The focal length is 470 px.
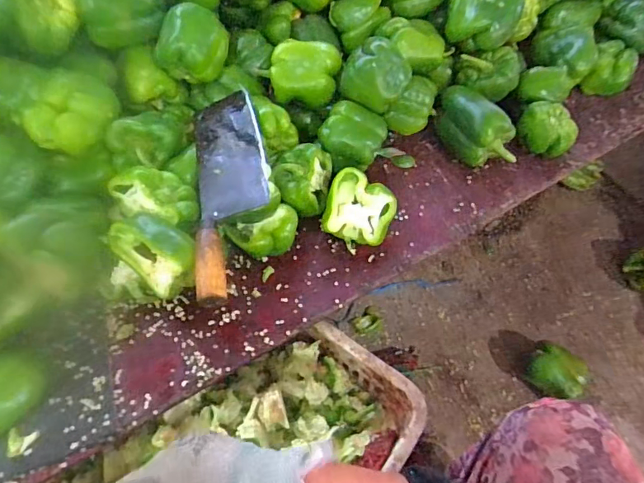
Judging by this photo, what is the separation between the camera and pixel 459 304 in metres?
0.940

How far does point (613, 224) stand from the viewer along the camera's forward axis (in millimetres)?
1110

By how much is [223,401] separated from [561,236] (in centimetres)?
86.3

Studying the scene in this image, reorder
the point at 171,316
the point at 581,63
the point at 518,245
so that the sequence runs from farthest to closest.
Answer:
the point at 518,245 → the point at 581,63 → the point at 171,316

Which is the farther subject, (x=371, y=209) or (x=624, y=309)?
(x=624, y=309)

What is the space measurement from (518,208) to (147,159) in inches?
33.65

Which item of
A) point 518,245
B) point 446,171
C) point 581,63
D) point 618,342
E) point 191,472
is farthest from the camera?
point 518,245

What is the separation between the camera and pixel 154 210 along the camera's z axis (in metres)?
0.549

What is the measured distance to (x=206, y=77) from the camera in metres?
0.631

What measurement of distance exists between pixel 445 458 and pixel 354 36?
67.0 cm

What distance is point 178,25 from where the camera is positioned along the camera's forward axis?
59.5cm

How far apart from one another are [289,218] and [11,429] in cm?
36.7

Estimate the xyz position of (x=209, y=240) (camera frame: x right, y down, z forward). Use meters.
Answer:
(-0.127, -0.001, 0.531)

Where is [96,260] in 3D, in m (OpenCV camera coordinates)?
(-0.256, 0.021, 0.535)

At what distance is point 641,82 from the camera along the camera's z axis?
0.928m

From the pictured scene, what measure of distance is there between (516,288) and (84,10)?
885 millimetres

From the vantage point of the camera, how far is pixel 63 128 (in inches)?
21.28

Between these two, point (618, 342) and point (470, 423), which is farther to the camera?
point (618, 342)

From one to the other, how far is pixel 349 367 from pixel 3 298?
40.7cm

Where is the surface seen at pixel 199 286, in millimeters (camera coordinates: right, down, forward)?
(-131, 48, 500)

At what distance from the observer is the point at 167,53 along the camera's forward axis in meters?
0.596

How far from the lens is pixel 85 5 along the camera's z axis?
23.31 inches

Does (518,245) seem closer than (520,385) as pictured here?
No
